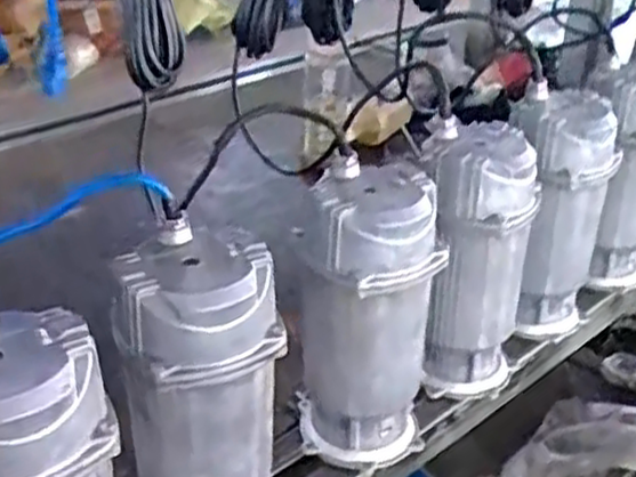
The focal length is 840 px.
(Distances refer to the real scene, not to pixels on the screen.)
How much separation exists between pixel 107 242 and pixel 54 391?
739 millimetres

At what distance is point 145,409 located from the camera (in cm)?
66.1

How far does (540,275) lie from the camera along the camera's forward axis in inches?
40.84

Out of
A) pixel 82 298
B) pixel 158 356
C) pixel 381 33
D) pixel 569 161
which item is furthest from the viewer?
pixel 381 33

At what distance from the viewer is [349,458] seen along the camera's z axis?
87.8 centimetres

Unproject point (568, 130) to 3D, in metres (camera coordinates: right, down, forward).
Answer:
(0.282, -0.122, 0.957)

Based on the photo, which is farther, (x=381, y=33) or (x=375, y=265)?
(x=381, y=33)

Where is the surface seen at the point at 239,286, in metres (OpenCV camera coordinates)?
(-0.060, 0.037, 0.641)

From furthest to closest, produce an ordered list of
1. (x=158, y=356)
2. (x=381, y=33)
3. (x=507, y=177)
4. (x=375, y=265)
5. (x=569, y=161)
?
(x=381, y=33), (x=569, y=161), (x=507, y=177), (x=375, y=265), (x=158, y=356)

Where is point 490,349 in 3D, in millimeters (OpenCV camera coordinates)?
(198, 128, 971)

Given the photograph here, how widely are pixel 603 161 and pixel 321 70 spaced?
620 millimetres

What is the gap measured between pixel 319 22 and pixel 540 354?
0.522 meters

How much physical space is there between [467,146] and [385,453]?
333 millimetres

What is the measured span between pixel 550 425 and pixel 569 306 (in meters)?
1.004

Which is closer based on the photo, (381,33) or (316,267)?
(316,267)

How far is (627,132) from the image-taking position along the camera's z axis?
3.444ft

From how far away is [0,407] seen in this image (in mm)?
520

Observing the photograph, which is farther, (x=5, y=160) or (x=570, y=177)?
(x=5, y=160)

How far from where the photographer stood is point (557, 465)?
5.785ft

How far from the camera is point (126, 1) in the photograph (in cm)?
80.7

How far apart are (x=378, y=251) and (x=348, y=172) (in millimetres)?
98

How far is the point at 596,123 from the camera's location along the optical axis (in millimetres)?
958

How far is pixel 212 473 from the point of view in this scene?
700 millimetres
